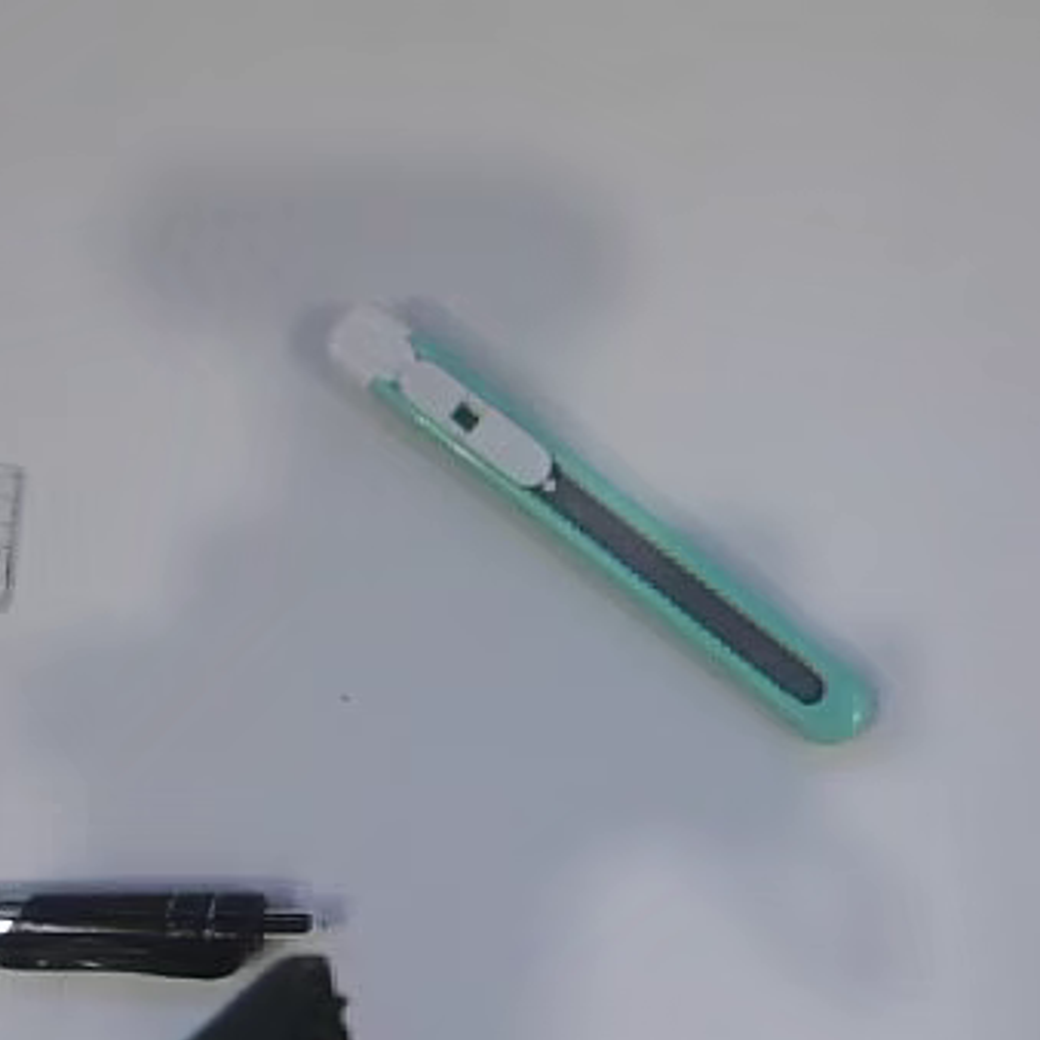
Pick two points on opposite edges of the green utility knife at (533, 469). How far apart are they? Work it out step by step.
True span ~ 12.9 cm
Endpoints: (342, 319), (863, 728)
Apparent span = sqrt((863 - 342)**2 + (728 - 319)**2) = 662 px
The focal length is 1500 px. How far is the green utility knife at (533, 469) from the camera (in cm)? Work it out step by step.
Depth = focal length * true span / apparent span = 1500 * 12.9 / 662 = 29.2 cm
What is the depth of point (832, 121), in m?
0.312
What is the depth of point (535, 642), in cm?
29.8
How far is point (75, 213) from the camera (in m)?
0.307
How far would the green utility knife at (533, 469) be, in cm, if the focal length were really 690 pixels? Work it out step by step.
Depth = focal length * true span / apparent span = 690 * 12.9 / 662 = 13.4 cm
